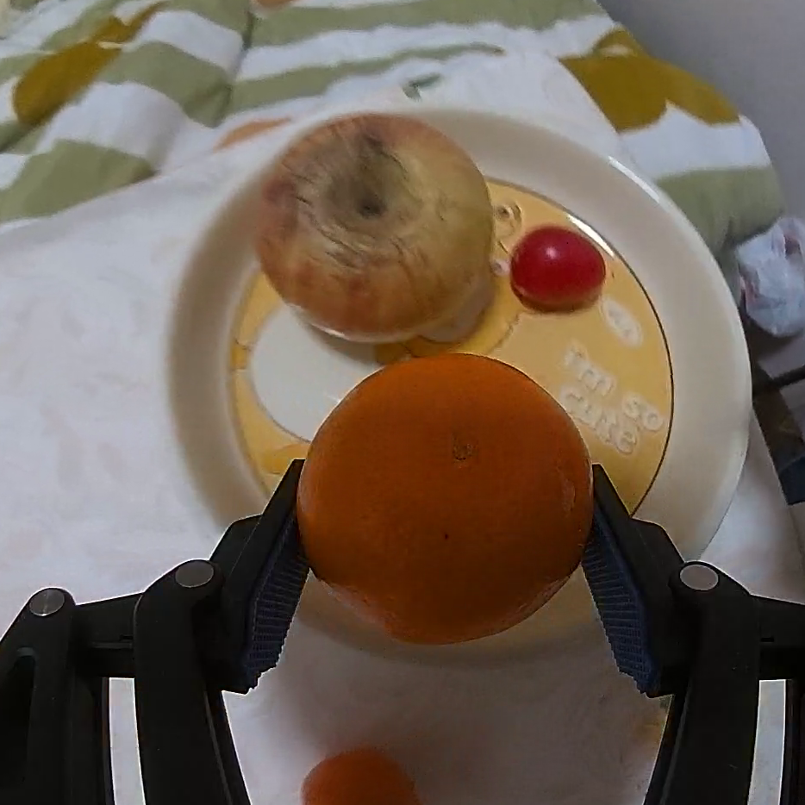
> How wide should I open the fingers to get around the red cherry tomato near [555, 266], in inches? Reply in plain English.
The breadth of the red cherry tomato near [555, 266] is about 1.4in.
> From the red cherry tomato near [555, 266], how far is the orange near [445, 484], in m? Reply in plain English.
A straight line from the red cherry tomato near [555, 266] to the orange near [445, 484] would be 0.117m long.
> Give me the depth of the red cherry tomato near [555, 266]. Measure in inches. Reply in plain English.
The camera sees the red cherry tomato near [555, 266] at a depth of 7.1in.
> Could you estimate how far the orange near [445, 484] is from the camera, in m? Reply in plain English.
The orange near [445, 484] appears at a camera distance of 0.082m.
